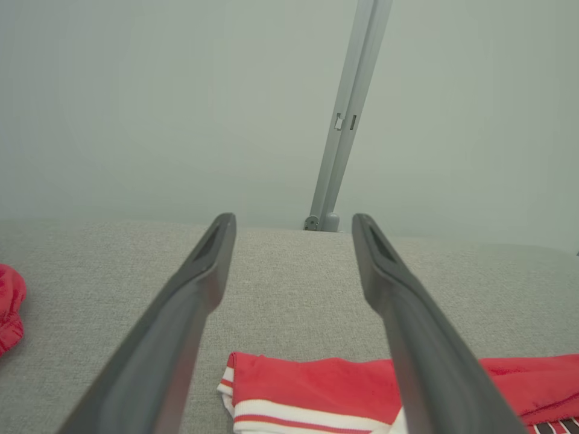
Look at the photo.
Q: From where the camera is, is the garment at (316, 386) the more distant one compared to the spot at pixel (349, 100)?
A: nope
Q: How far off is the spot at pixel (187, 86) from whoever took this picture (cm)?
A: 57.2 cm or so.
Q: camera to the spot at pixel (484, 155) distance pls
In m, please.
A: The spot at pixel (484, 155) sits about 0.765 m away.
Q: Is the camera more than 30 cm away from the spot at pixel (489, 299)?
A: yep
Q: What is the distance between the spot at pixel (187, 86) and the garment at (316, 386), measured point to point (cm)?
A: It comes to 57.0 cm.
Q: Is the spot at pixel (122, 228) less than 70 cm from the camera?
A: yep
